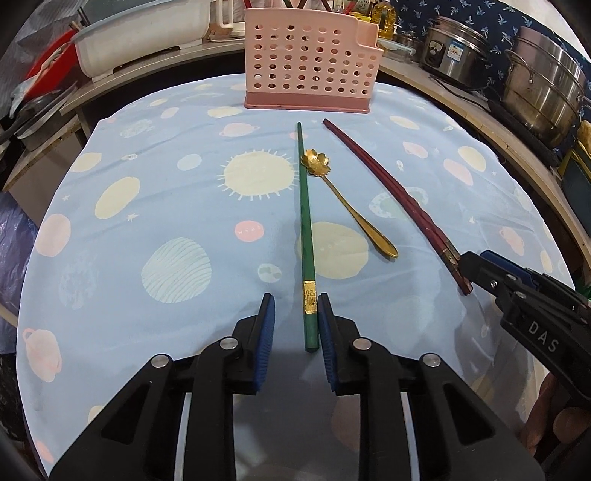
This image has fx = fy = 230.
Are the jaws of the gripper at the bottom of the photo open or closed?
The jaws are open, with a gap between them.
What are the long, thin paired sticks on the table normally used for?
Picking up food
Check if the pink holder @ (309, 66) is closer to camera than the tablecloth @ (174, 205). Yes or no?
no
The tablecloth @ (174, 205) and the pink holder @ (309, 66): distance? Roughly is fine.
23 cm
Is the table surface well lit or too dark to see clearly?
The table surface is well lit and easy to see.
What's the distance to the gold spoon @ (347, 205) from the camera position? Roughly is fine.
18 cm
